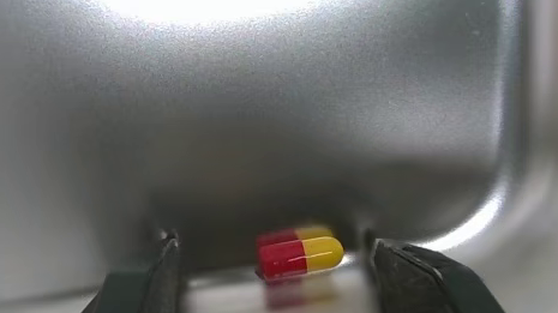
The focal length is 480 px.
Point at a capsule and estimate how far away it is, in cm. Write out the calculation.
Location: (295, 257)
Edges: (260, 263), (342, 250)
Apparent size = sqrt((342 - 260)^2 + (263 - 250)^2) = 83 px
Physical size: about 1.8 cm
Depth = focal length * physical size / apparent size = 480 * 1.8 / 83 = 10.4 cm
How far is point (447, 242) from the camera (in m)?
0.107
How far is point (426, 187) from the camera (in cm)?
10.4
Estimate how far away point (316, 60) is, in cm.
9.6
